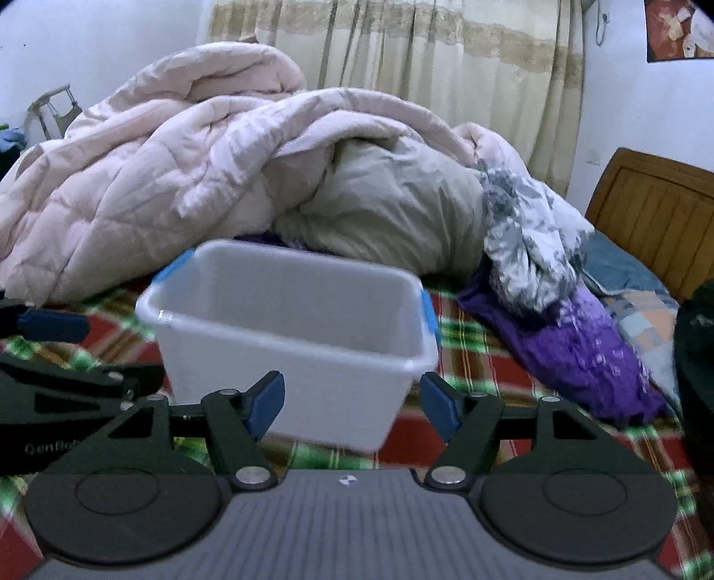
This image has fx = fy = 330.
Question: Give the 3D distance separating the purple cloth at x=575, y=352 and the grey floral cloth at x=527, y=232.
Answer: Approximately 0.237 m

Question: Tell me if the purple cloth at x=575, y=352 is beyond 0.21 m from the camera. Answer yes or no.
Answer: Yes

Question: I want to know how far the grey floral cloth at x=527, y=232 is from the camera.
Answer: Approximately 0.548 m

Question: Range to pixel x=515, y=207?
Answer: Approximately 0.541 m

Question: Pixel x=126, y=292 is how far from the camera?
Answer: Approximately 0.495 m

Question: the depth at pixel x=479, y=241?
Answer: Approximately 0.599 m

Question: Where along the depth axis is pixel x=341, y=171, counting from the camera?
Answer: Approximately 0.545 m

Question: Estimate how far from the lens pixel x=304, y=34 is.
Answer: Approximately 1.526 m

